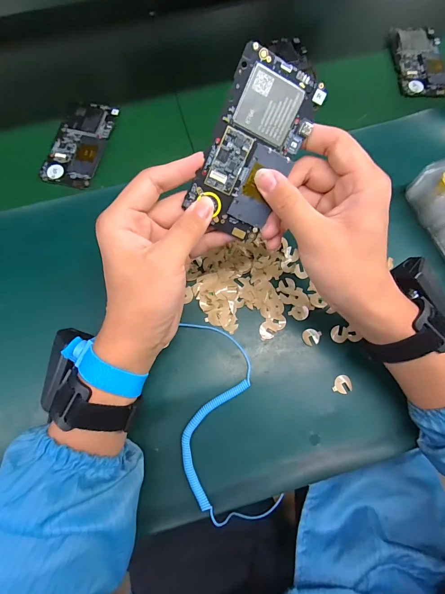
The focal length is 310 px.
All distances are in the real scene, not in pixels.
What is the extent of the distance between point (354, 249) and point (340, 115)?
306 mm

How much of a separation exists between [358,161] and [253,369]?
20.5 centimetres

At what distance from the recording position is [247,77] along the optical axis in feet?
0.727

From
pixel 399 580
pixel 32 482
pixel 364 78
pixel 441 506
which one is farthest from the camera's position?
pixel 364 78

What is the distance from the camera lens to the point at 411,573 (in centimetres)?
35.3

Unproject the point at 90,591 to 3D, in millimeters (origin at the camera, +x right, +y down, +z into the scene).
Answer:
(-102, 228, 243)

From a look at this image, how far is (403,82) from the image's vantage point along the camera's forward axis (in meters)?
0.430

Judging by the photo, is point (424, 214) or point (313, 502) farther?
point (313, 502)

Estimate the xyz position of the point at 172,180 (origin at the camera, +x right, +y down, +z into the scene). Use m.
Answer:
(-0.037, -0.088, 0.236)

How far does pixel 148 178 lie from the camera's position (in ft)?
0.757

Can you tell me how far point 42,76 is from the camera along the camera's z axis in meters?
0.736

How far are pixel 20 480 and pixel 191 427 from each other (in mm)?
136

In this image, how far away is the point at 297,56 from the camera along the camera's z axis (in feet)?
1.403

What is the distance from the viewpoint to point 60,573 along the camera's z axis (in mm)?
223

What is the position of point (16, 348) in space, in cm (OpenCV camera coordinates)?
(-22.8, 5.6, 34.6)

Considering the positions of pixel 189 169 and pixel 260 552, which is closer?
pixel 189 169

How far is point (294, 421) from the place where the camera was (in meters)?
0.305

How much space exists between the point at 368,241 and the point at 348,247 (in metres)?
0.015

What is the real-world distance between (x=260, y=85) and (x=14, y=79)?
792 mm

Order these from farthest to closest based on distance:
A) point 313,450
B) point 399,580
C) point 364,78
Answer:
point 364,78, point 399,580, point 313,450

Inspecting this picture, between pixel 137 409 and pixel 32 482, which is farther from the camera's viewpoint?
pixel 137 409

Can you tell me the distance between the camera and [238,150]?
0.239m

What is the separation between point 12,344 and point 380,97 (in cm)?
55.5
